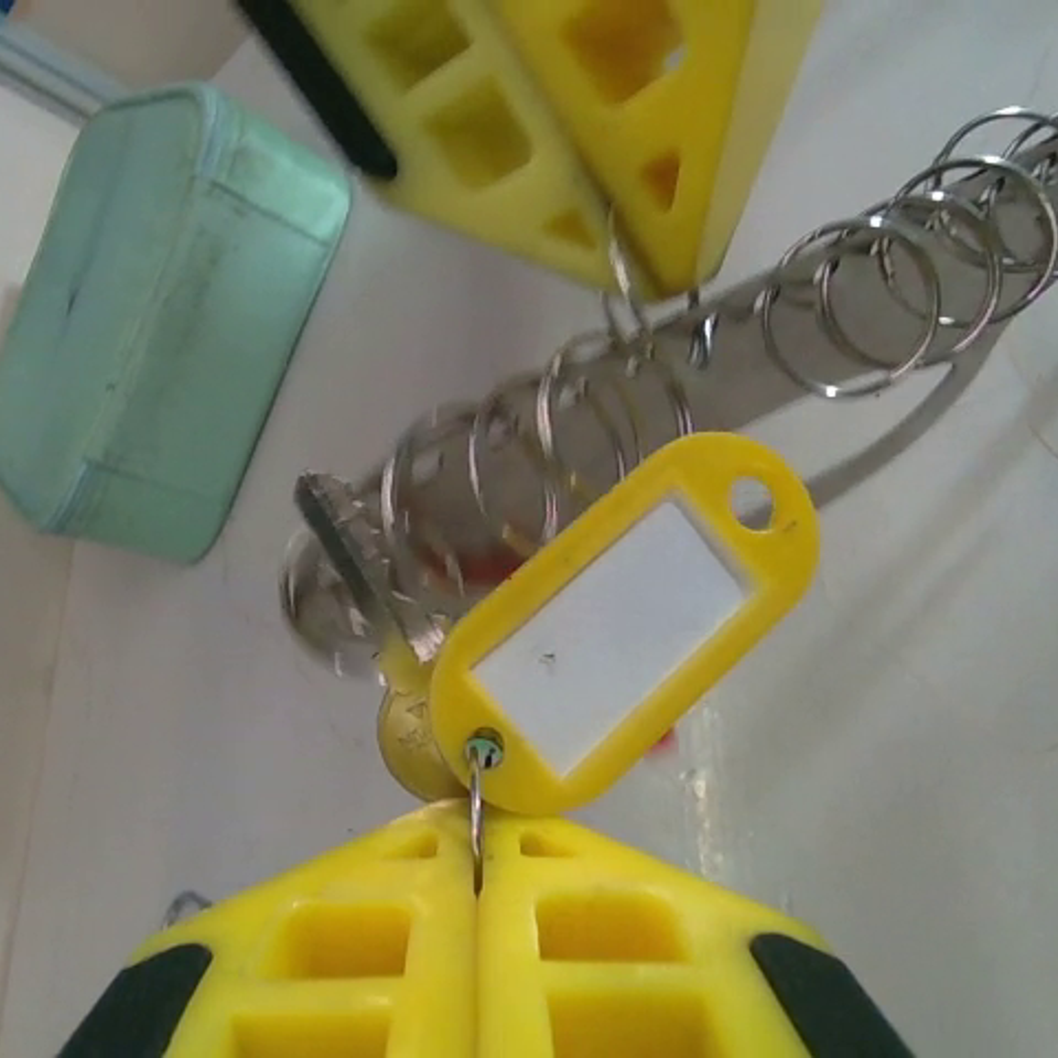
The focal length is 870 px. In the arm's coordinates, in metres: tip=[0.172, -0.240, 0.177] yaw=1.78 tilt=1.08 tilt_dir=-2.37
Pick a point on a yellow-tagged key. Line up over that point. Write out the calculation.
Yellow-tagged key: pixel (583, 660)
Going straight down, the gripper lands at: (979, 866)
Error right in the image ≈ 0.018 m, ignoring height (the point only appears left of the landing spot because of the viewpoint)
Error up in the image ≈ 0.018 m
Image right, in the arm's axes = (cos(yaw), sin(yaw)) = (cos(1.78), sin(1.78)) = (-0.208, 0.978)
Image up, in the arm's axes = (-sin(yaw), cos(yaw)) = (-0.978, -0.208)
Move = error right × image right + error up × image up = 0.018 × (-0.208, 0.978) + 0.018 × (-0.978, -0.208) = (-0.021, 0.014) m
Goal = tip + move = (0.172, -0.240) + (-0.021, 0.014) = (0.151, -0.226) m
Length of the move = √((-0.021)² + 0.014²) = 0.025 m
Lined up before the move (within 0.02 m)? 0.025 ≥ 0.02, so no
